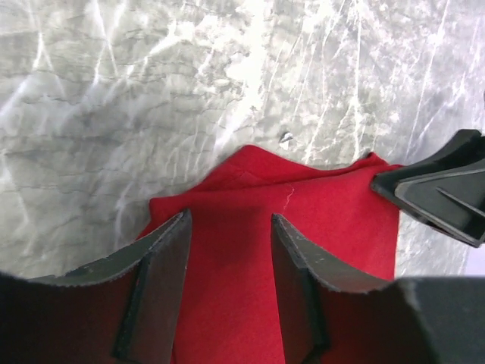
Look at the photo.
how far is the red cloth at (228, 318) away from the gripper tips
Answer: Approximately 7.2 centimetres.
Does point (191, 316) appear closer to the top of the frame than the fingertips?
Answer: No.
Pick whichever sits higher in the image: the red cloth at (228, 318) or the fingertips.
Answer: The fingertips.
